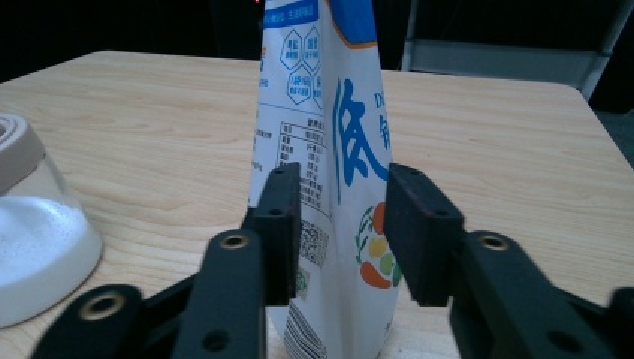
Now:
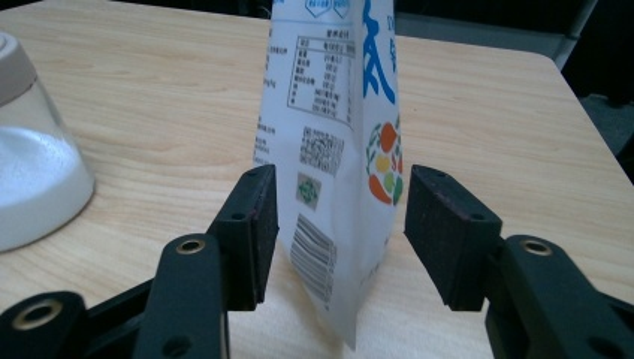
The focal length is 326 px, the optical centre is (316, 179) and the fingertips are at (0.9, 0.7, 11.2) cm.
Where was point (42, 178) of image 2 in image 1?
[47, 252]
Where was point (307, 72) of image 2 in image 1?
[291, 159]
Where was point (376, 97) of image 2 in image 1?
[364, 181]
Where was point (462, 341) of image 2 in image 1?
out of view
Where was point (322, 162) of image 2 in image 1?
[309, 252]
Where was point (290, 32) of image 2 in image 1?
[274, 116]
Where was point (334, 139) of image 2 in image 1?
[319, 231]
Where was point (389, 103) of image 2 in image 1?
[381, 182]
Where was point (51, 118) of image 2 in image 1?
[58, 189]
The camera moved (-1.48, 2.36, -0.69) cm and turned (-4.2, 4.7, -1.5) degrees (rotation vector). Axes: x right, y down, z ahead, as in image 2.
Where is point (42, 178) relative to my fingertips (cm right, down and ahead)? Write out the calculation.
Same point in image 1: (47, 252)
Lens distortion: small
Corrected for the turn = (47, 252) rotated by (4.2, -4.7, 1.5) degrees = (1, 224)
Parallax in y = 224 - 178 = 46 px
Pixels from centre = 224 - 179 = 45 px
Depth = (focal length * move down - pixels from centre * move ahead) / parallax = (326 * 2.36 - 45 * (-0.69)) / 46 = (769.36 - (-31.05)) / 46 = 800.41 / 46 = 17.4 cm
Right of the camera ≈ -14.8 cm
Down from the camera ≈ 0.0 cm
From the fingertips = (right, down, depth) - fingertips = (-14.8, 0.0, 17.4) - (0.9, 0.7, 11.2) = (-15.7, -0.7, 6.2) cm
Between the fingers? no
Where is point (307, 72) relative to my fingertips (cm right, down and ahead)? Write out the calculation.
Same point in image 1: (291, 159)
Lens distortion: small
Corrected for the turn = (291, 159) rotated by (4.2, -4.7, 1.5) degrees = (264, 134)
Parallax in y = 134 - 72 = 62 px
Pixels from centre = 134 - 179 = -45 px
Depth = (focal length * move down - pixels from centre * move ahead) / parallax = (326 * 2.36 - (-45) * (-0.69)) / 62 = (769.36 - 31.05) / 62 = 738.31 / 62 = 11.9 cm
Right of the camera = (x - centre x) * depth / focal length = (307 - 316) * 11.9 / 326 = -0.3 cm
Down from the camera = (y - centre y) * depth / focal length = (72 - 179) * 11.9 / 326 = -3.9 cm
From the fingertips = (right, down, depth) - fingertips = (-0.3, -3.9, 11.9) - (0.9, 0.7, 11.2) = (-1.2, -4.6, 0.7) cm
Between the fingers? no
